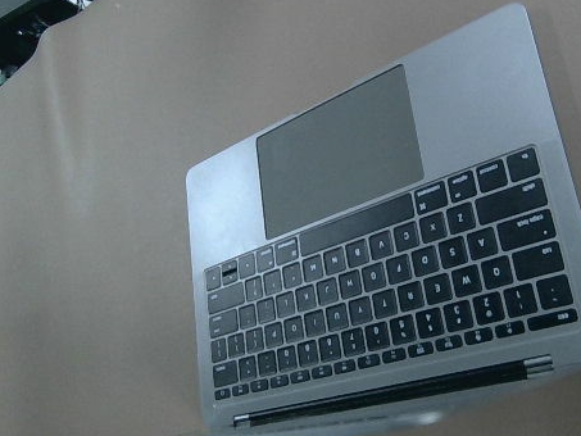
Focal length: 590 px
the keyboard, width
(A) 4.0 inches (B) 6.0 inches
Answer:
(A) 4.0 inches
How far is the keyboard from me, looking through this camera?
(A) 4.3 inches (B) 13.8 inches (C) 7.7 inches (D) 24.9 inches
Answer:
(B) 13.8 inches
